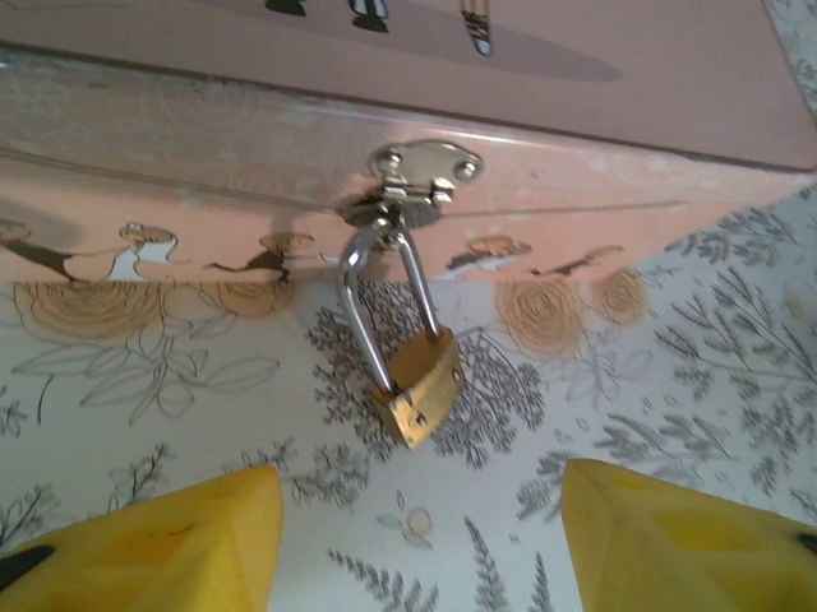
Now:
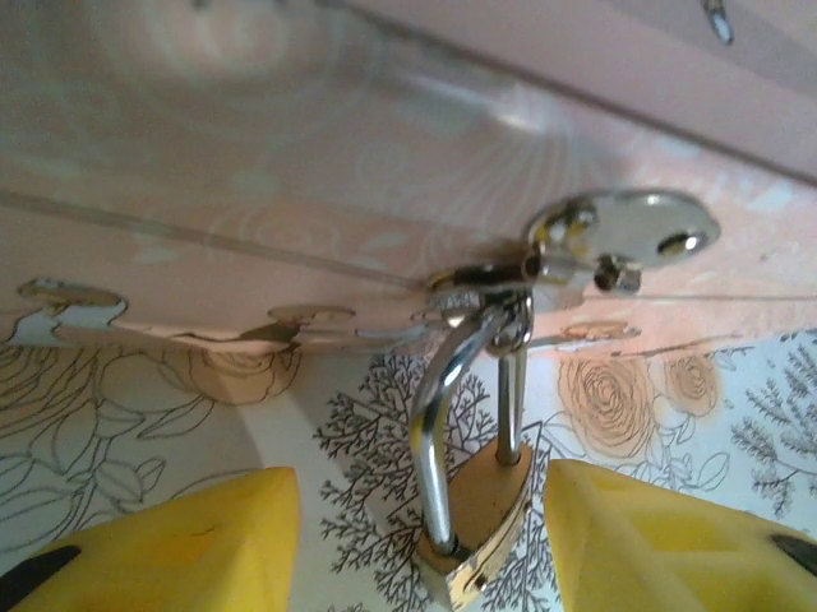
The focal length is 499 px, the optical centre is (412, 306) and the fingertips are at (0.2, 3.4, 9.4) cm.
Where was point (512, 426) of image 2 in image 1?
[428, 307]
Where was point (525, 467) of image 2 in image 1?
[445, 339]
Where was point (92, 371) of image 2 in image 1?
[158, 297]
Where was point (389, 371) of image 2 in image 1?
[359, 293]
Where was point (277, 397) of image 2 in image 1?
[279, 311]
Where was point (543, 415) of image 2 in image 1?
[482, 322]
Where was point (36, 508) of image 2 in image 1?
[133, 378]
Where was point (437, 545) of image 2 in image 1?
[384, 390]
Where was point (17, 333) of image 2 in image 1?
[114, 268]
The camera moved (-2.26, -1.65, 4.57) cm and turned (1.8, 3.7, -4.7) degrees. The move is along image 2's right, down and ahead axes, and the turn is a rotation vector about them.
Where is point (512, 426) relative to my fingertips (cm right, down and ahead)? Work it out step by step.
In image 1: (428, 307)
Lens distortion: small
Corrected for the turn = (428, 307) rotated by (-1.8, -3.7, 4.7) degrees = (395, 323)
Disparity in x = 395 - 512 = -117 px
Pixels from centre = 395 - 412 = -17 px
Depth = (focal length * move right - pixels from centre * move ahead) / disparity = (499 * (-2.26) - (-17) * 4.57) / (-117) = (-1127.74 - (-77.69)) / (-117) = -1050.05 / (-117) = 9.0 cm
Right of the camera = (x - centre x) * depth / focal length = (512 - 412) * 9.0 / 499 = 1.8 cm
Down from the camera = (y - centre y) * depth / focal length = (426 - 306) * 9.0 / 499 = 2.2 cm
Offset = (right, down, depth) - fingertips = (1.8, 2.2, 9.0) - (0.2, 3.4, 9.4) = (1.6, -1.2, -0.4) cm
Is that point where the fingertips would close? maybe
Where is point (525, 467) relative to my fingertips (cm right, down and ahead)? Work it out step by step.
In image 1: (445, 339)
Lens distortion: small
Corrected for the turn = (445, 339) rotated by (-1.8, -3.7, 4.7) degrees = (409, 356)
Disparity in x = 409 - 525 = -116 px
Pixels from centre = 409 - 412 = -3 px
Depth = (focal length * move right - pixels from centre * move ahead) / disparity = (499 * (-2.26) - (-3) * 4.57) / (-116) = (-1127.74 - (-13.71)) / (-116) = -1114.03 / (-116) = 9.6 cm
Right of the camera = (x - centre x) * depth / focal length = (525 - 412) * 9.6 / 499 = 2.2 cm
Down from the camera = (y - centre y) * depth / focal length = (467 - 306) * 9.6 / 499 = 3.1 cm
Offset = (right, down, depth) - fingertips = (2.2, 3.1, 9.6) - (0.2, 3.4, 9.4) = (2.0, -0.3, 0.2) cm
Is that point where the fingertips would close? maybe
